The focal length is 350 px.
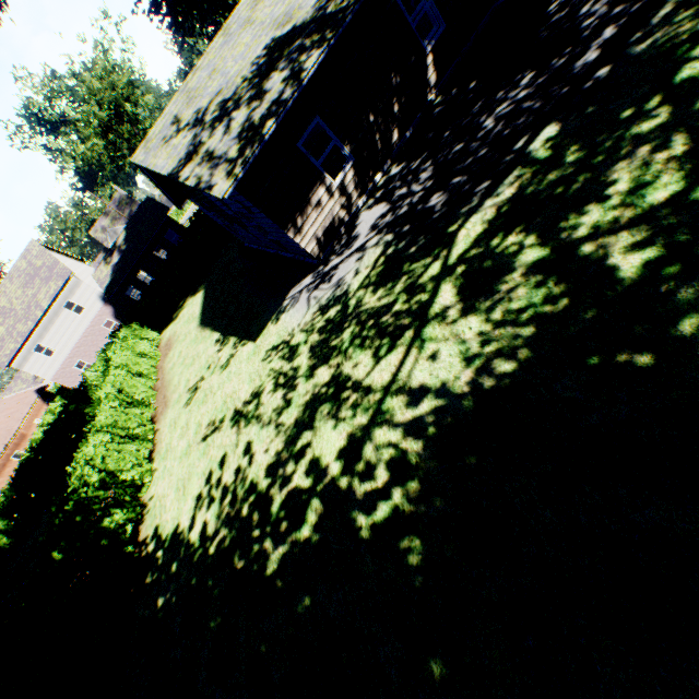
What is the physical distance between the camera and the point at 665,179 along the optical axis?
4.75m

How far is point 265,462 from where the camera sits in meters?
8.12

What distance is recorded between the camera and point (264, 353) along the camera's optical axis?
1109 cm

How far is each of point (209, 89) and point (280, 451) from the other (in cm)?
1120

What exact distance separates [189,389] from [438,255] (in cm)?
1178

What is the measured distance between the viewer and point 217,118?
9.78 m

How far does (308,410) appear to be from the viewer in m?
7.95

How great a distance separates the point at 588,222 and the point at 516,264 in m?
1.11

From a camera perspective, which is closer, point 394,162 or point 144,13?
point 394,162

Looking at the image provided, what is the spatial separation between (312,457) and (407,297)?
384cm

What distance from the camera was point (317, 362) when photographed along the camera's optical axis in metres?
8.68

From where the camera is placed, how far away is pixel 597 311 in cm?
453

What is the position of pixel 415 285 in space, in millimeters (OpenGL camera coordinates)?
(1404, 1358, -7426)

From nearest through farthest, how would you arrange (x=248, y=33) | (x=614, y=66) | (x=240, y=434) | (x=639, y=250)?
(x=639, y=250) < (x=614, y=66) < (x=240, y=434) < (x=248, y=33)

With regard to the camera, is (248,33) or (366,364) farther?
(248,33)

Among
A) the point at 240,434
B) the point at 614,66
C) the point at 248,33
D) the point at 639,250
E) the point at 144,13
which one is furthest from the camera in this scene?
the point at 144,13

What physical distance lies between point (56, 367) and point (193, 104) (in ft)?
115

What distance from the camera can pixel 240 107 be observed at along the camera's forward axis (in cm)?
930

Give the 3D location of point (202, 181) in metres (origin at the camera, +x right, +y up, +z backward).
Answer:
(-3.73, 4.26, -8.88)

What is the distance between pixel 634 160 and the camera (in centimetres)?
523

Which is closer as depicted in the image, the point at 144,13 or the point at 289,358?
the point at 289,358

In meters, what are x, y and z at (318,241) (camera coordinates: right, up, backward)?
(-0.98, 3.37, -10.95)

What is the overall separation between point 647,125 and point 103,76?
178ft
